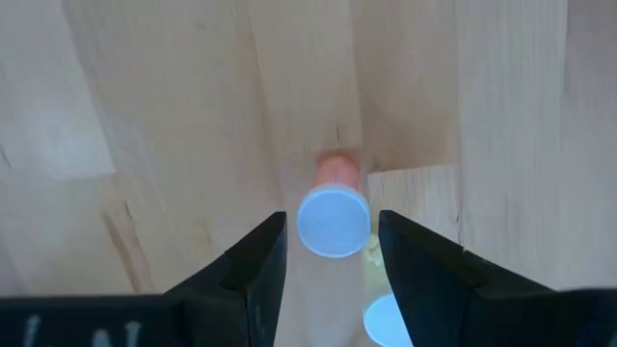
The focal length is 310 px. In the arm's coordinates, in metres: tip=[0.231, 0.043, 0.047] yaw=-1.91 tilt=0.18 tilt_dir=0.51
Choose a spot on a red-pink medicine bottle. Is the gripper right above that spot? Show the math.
Red-pink medicine bottle: pixel (334, 220)
Going straight down, the gripper lands at: (337, 224)
Gap right in the picture ≈ -0.001 m
Gap up in the picture ≈ 0.004 m
Picture right, in the arm's axes = (cos(yaw), sin(yaw)) = (cos(-1.91), sin(-1.91)) = (-0.333, -0.943)
Picture up, in the arm's axes = (-sin(yaw), cos(yaw)) = (0.943, -0.333)
Move = gap right × picture right + gap up × picture up = -0.001 × (-0.333, -0.943) + 0.004 × (0.943, -0.333) = (0.004, 0.000) m
Target = tip + move = (0.231, 0.043) + (0.004, 0.000) = (0.235, 0.043) m
Distance to move = √(0.004² + 0.000²) = 0.004 m
Lined up (within 0.02 m)? 0.004 < 0.02, so yes
